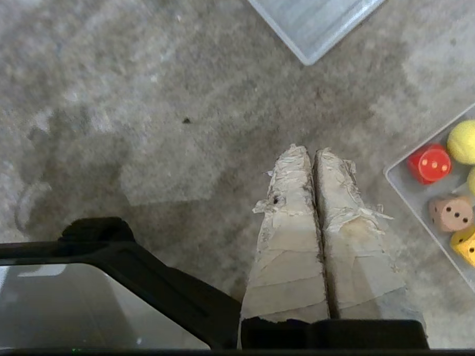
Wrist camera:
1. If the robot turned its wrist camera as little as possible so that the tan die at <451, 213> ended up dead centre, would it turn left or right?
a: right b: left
a
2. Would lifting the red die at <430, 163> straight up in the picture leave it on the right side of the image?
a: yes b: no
a
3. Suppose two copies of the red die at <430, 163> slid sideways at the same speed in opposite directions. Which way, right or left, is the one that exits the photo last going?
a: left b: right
a
